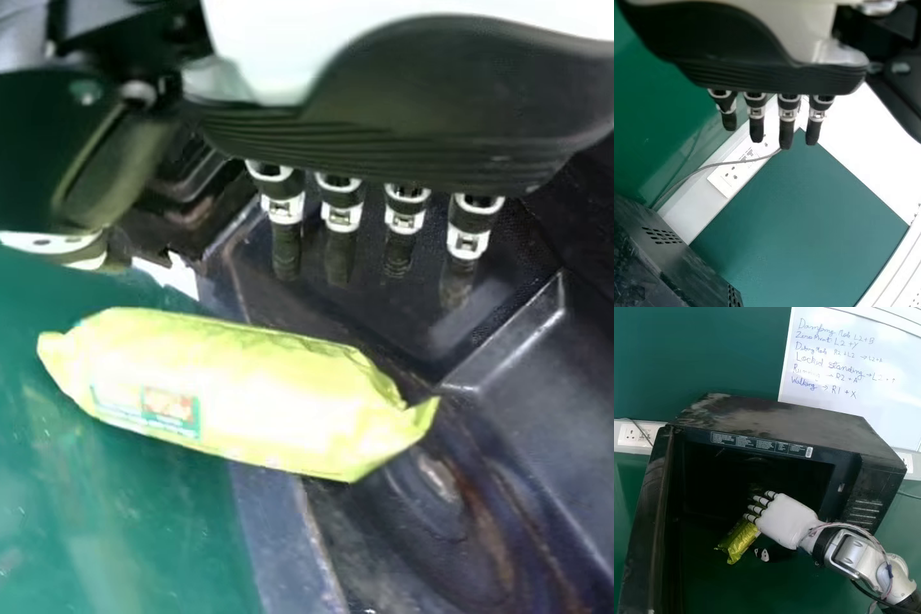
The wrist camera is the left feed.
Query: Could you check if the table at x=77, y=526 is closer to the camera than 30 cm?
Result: yes
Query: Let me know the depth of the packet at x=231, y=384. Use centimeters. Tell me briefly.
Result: The distance from the camera to the packet at x=231, y=384 is 17.6 cm.
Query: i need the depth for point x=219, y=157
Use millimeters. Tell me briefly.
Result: Point x=219, y=157 has a depth from the camera of 303 mm.
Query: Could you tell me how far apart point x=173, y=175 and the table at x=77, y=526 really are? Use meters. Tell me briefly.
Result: A string stretched from point x=173, y=175 to the table at x=77, y=526 would measure 0.225 m.
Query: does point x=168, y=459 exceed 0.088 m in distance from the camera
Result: yes
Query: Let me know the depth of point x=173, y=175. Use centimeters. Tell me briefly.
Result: Along the camera's viewing axis, point x=173, y=175 is 30.4 cm out.
